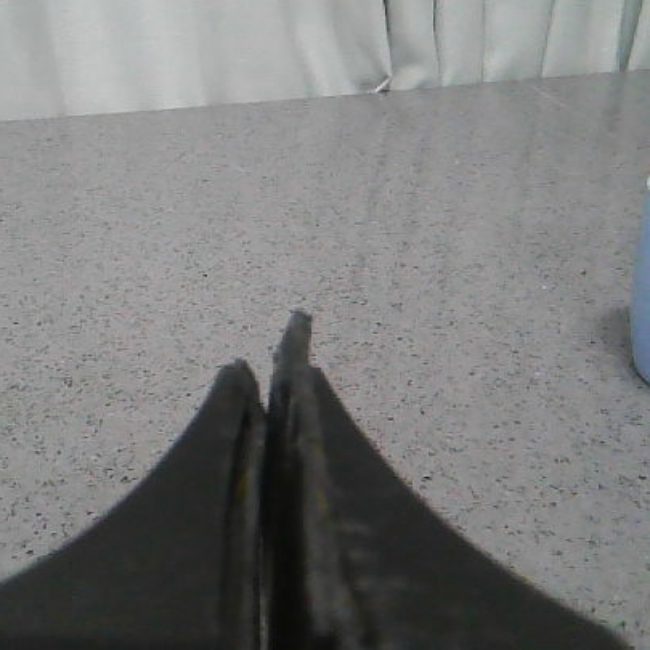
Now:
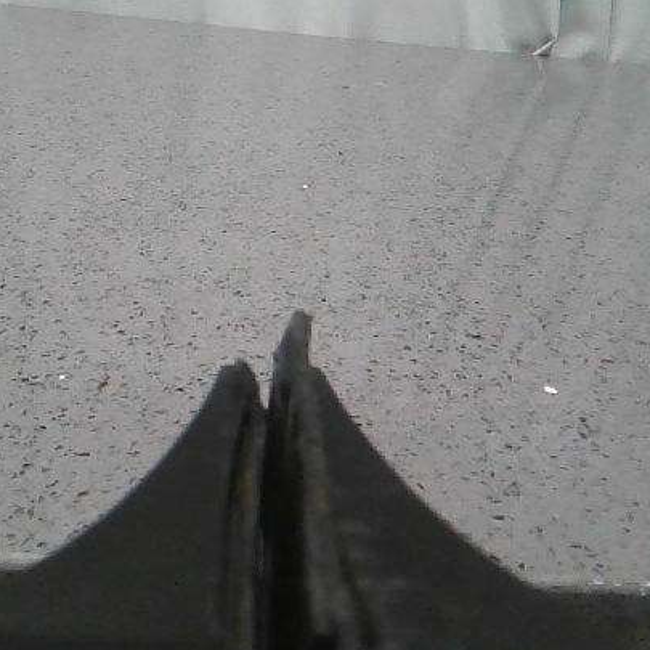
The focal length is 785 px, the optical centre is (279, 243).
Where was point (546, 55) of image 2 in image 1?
[386, 90]
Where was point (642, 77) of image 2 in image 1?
[471, 102]
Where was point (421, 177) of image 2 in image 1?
[274, 288]
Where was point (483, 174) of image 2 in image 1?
[328, 270]
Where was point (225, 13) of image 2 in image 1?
[83, 102]
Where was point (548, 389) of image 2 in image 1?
hidden
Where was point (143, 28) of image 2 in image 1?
[6, 135]
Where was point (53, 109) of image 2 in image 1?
out of view
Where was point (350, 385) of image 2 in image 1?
hidden
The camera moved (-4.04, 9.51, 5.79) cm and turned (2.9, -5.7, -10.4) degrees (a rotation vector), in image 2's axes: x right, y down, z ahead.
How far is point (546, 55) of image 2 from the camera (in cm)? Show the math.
Same point in image 1: (386, 90)
Lens distortion: small
With the camera's turn undone = (386, 90) rotated by (-2.9, 5.7, 10.4) degrees = (488, 157)
Disparity in y = 157 − 55 = 102 px
Pixels from centre = 157 − 243 = -86 px
Depth = (focal length × move down − pixels from centre × move ahead) / disparity = (785 × 9.51 − (-86) × 5.79) / 102 = (7465.35 − (-497.94)) / 102 = 7963.29 / 102 = 78.1 cm
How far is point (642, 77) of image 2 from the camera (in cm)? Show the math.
Same point in image 1: (471, 102)
Lens distortion: small
With the camera's turn undone = (471, 102) rotated by (-2.9, 5.7, 10.4) degrees = (574, 184)
Disparity in y = 184 − 77 = 107 px
Pixels from centre = 184 − 243 = -59 px
Depth = (focal length × move down − pixels from centre × move ahead) / disparity = (785 × 9.51 − (-59) × 5.79) / 107 = (7465.35 − (-341.61)) / 107 = 7806.96 / 107 = 73.0 cm
